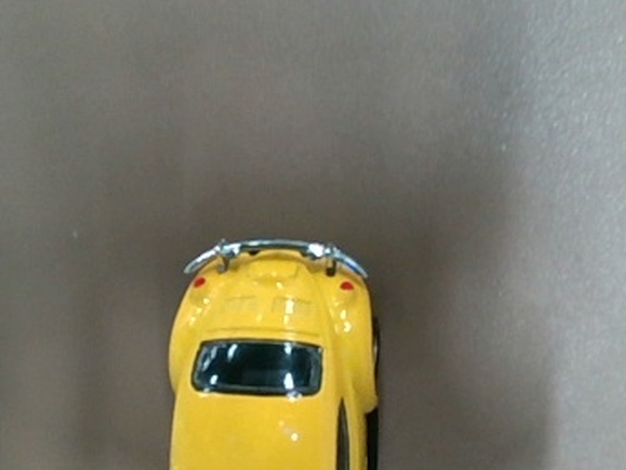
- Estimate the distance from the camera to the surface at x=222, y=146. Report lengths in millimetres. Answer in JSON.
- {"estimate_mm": 163}
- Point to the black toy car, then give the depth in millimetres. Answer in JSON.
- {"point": null, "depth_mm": null}
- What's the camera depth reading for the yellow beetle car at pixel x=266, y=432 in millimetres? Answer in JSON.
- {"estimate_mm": 129}
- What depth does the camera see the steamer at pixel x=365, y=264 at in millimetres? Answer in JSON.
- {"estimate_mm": null}
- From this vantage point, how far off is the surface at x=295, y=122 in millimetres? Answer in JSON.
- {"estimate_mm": 160}
